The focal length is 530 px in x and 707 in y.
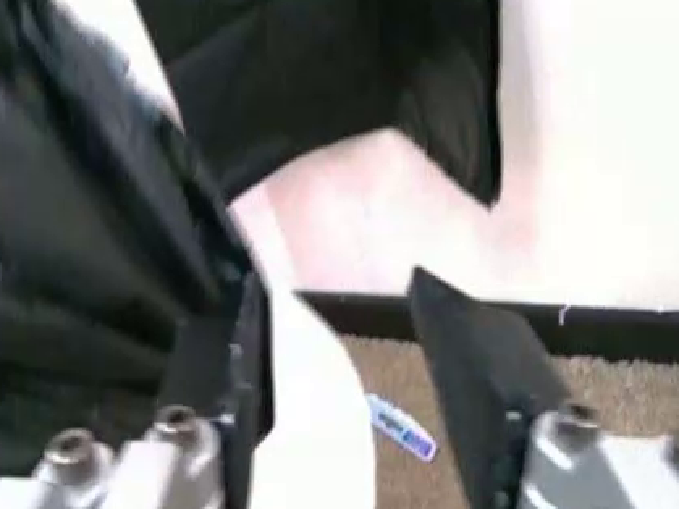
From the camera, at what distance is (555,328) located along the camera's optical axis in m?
0.547

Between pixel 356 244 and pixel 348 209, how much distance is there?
0.037m

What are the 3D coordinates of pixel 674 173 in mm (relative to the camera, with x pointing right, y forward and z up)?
(254, 433, 45)

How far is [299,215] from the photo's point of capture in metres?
0.580

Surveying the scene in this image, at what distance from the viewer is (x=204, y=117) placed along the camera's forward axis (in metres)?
0.453

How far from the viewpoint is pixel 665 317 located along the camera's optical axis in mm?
506

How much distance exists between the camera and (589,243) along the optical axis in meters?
0.488

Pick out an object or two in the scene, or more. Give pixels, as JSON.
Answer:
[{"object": "bin", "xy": [44, 254]}]

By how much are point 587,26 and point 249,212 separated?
353mm

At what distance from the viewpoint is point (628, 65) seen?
0.401m

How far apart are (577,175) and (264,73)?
267 mm

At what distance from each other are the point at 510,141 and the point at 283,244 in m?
0.262

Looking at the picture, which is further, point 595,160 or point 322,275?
point 322,275

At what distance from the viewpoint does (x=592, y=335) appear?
1.770 feet

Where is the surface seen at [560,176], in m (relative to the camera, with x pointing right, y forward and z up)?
(0.182, 0.463, 0.047)

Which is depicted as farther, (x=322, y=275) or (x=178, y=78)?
(x=322, y=275)

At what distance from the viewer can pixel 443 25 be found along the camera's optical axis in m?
0.359
